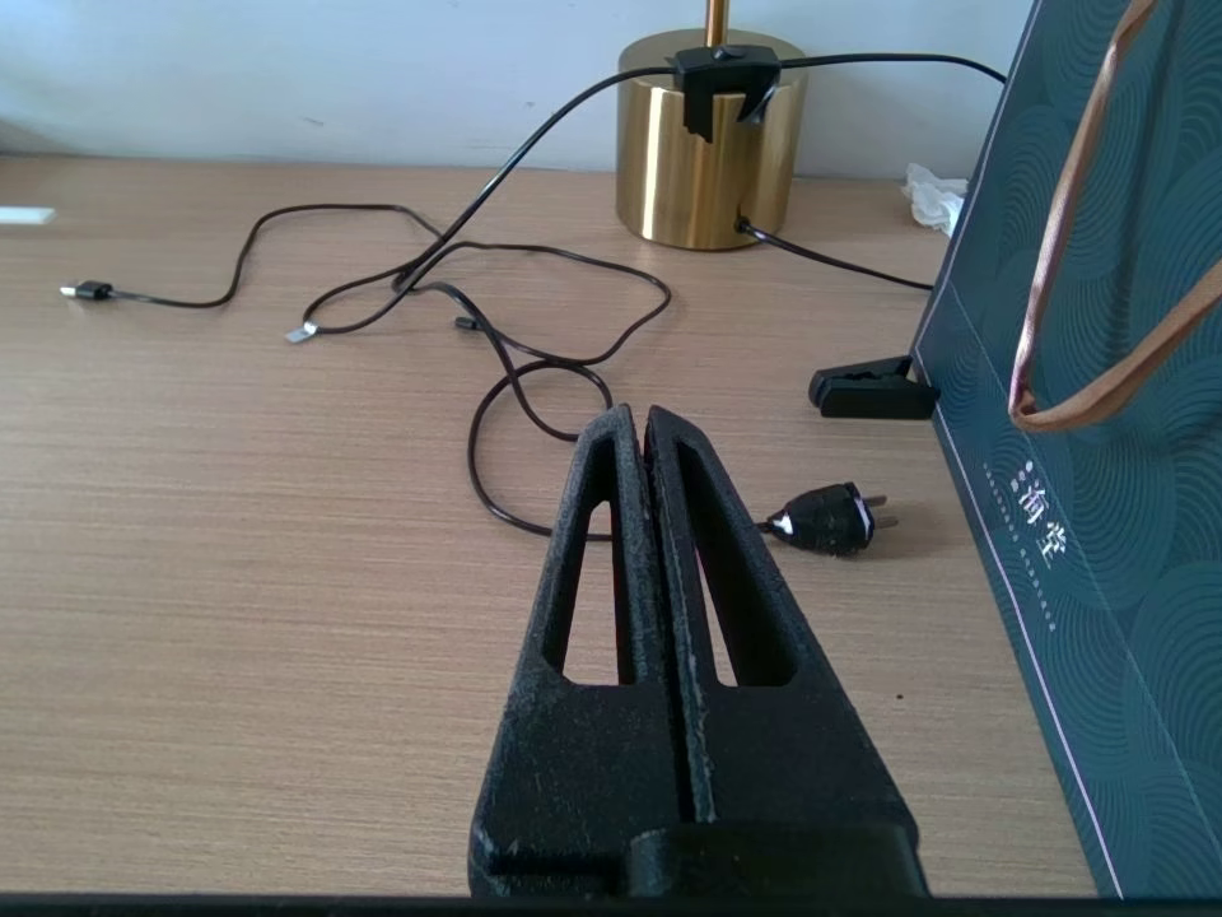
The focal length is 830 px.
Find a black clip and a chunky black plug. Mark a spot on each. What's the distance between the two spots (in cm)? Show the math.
Black clip: at (872, 389), depth ≈ 43.0 cm
Chunky black plug: at (834, 516), depth ≈ 36.3 cm
Difference across the image ≈ 7.4 cm
Depth difference = 43.0 - 36.3 = 6.7 cm
Total distance = sqrt(difference across the image^2 + depth difference^2) = sqrt(7.4^2 + 6.7^2) = 10.0 cm
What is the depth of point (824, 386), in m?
0.434
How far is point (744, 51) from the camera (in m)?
0.482
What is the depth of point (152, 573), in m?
0.366
